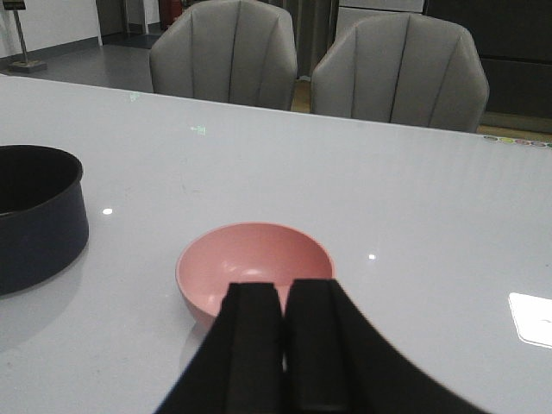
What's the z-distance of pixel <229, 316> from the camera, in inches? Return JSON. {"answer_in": 3.8}
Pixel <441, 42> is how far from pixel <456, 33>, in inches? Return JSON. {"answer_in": 1.8}
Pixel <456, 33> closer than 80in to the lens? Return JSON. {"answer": true}
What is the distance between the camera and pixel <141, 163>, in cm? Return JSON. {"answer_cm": 65.6}
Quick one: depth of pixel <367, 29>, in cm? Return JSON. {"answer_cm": 124.5}
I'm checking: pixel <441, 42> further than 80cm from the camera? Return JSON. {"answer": true}
